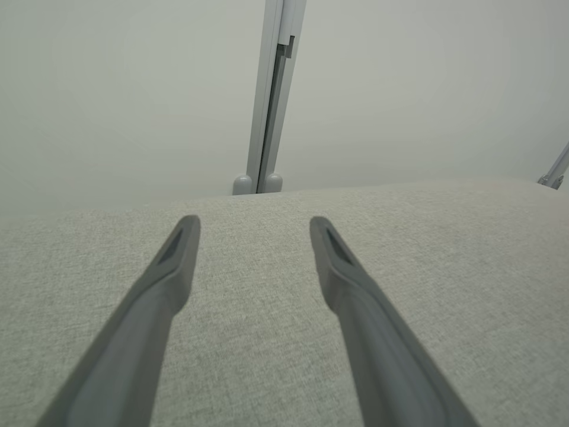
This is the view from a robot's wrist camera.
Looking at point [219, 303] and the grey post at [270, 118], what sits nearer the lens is point [219, 303].
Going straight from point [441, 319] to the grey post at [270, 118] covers 46.6 centimeters.
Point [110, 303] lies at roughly 15.9 centimeters from the camera.
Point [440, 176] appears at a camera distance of 82.1 centimeters.
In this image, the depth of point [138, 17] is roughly 38.2 centimeters.
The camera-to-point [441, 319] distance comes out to 18.7 centimeters.
